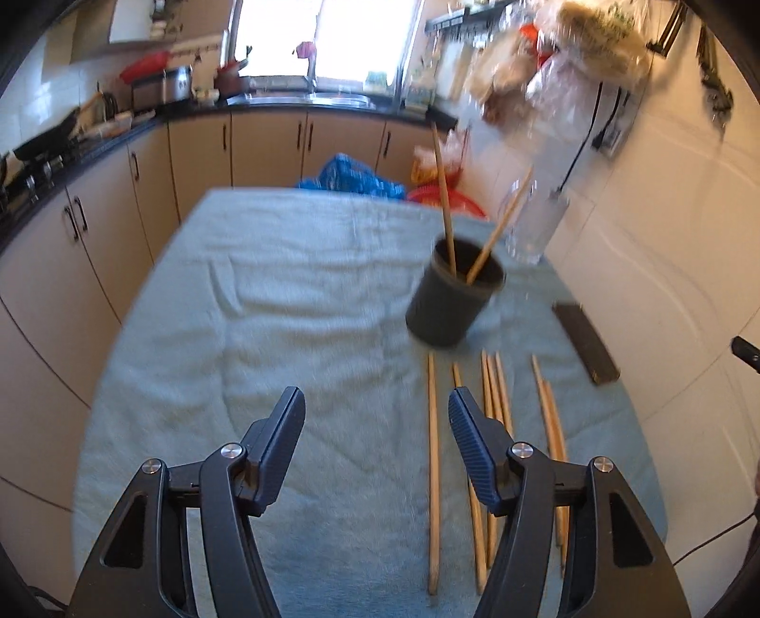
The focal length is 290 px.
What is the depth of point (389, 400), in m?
0.265
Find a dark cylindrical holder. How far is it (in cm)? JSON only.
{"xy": [444, 307], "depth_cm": 28.1}
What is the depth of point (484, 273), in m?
0.298
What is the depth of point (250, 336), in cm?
27.8
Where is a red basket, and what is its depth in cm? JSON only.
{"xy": [428, 196], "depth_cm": 92.9}
